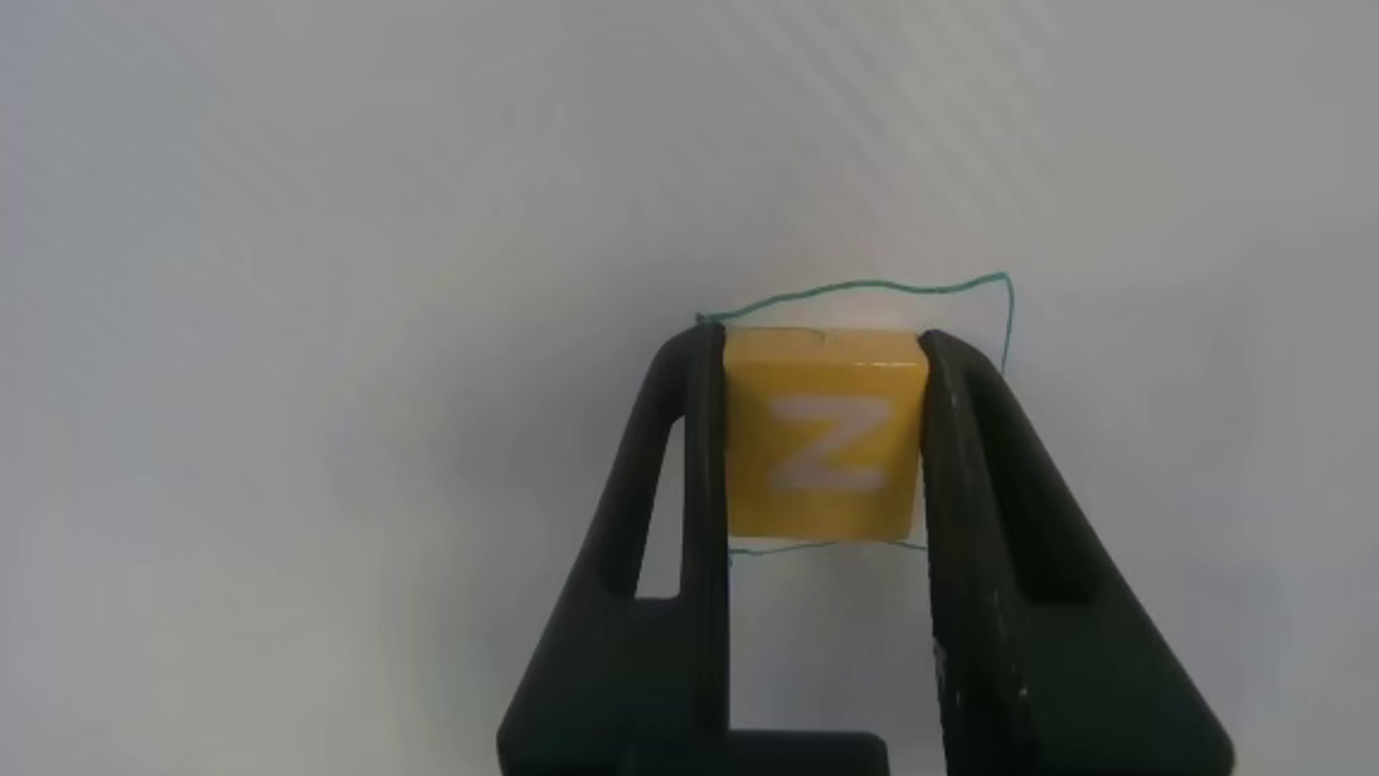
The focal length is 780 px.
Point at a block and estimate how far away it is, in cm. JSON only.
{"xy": [824, 385], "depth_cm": 11.2}
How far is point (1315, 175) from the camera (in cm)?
11.4
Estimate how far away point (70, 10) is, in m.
0.100
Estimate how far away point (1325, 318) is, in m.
0.123
